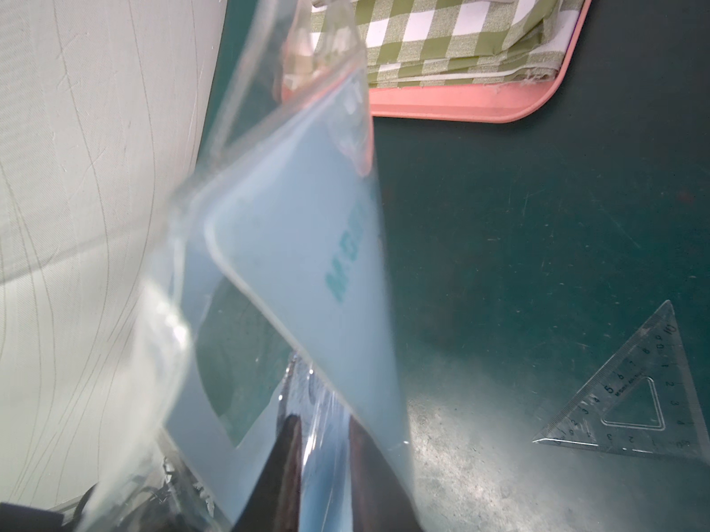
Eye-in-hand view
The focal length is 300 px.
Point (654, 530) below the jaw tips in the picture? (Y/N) Y.
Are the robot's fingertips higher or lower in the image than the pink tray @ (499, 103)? Lower.
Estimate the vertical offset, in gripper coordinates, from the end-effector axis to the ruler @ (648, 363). Down 0.045m.
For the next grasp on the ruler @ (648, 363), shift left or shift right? right
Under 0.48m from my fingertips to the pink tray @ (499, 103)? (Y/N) Y.
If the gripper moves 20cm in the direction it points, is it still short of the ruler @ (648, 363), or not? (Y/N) N.
